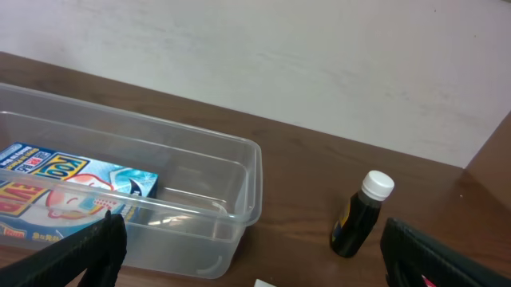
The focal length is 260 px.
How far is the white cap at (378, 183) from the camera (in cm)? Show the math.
Real size: about 3.2 cm
Edges: (369, 197), (385, 174)
Apparent size = sqrt((385 - 369)^2 + (197 - 174)^2) = 28 px
Depth = focal length * real size / apparent size = 260 * 3.2 / 28 = 29.7 cm
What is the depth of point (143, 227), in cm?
20.9
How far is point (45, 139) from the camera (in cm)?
31.4
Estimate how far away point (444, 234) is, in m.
0.41
